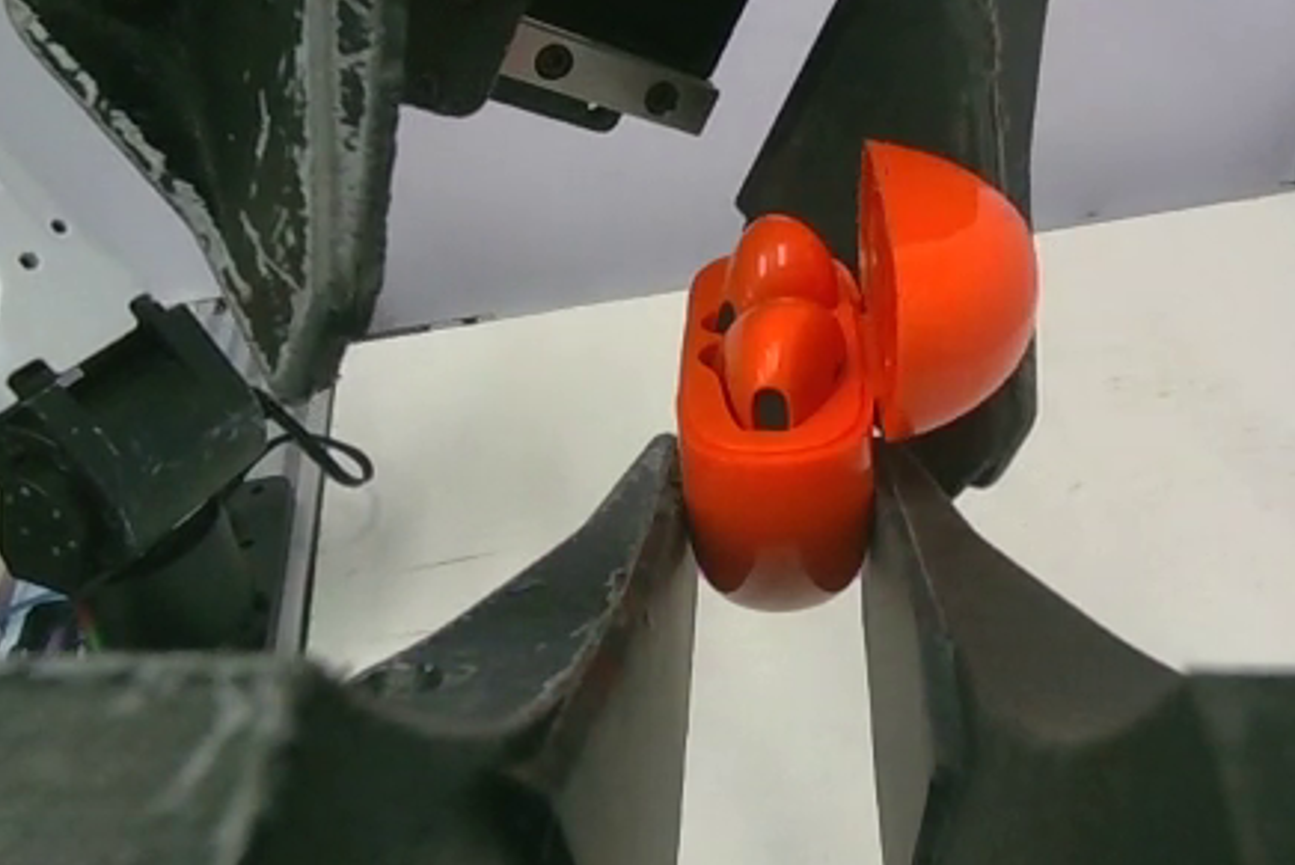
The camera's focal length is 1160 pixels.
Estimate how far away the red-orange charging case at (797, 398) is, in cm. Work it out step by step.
Physical size ≈ 4.8 cm
Opposite edges: (692, 536), (970, 173)
Size in pixels = √((970 − 692)² + (536 − 173)²) = 457 px
Distance from the camera = focal length × physical size ÷ size in pixels = 1160 × 4.8 ÷ 457 = 12.2 cm
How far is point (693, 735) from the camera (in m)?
0.433
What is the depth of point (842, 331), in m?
0.119
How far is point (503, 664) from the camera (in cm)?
7.8
